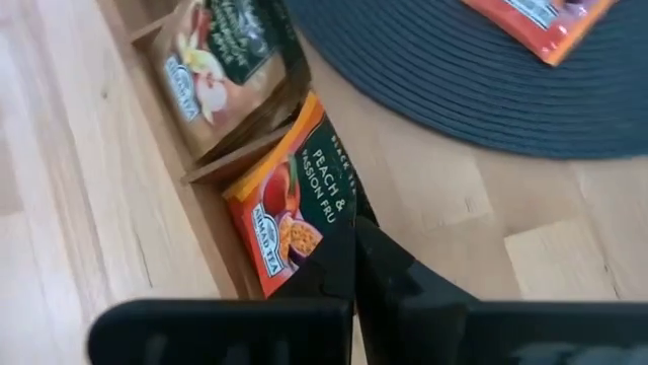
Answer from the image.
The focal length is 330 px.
The segment joining the orange-red sachet at (294, 198) and the spot at (132, 321) has a length of 3.9in.
The spot at (244, 99) is at a depth of 5.5in.
The real-world distance between the spot at (528, 59) and the spot at (222, 126) is approximately 6.7in.
From the lens, the orange-red sachet at (294, 198) is about 5.3in away.
Seen from the camera, the spot at (222, 126) lies at a depth of 5.9in.
Looking at the spot at (258, 91) and the spot at (528, 59), the camera sits closer to the spot at (258, 91).
Seen from the camera, the spot at (155, 104) lies at a depth of 6.3in.
